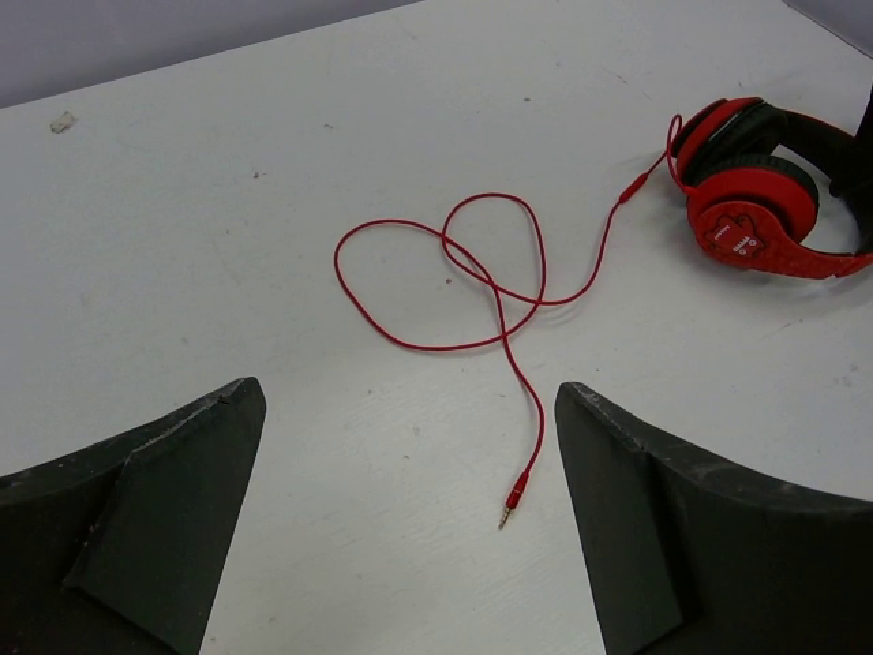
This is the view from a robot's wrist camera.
### Suppose a robot must pull the headphones, not push it, so it ends up further off-centre in the image. Which side of the headphones should the gripper hold, right or left?
right

### Would tapping the ear cup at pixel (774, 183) from the left move it closer to the middle of the image?
no

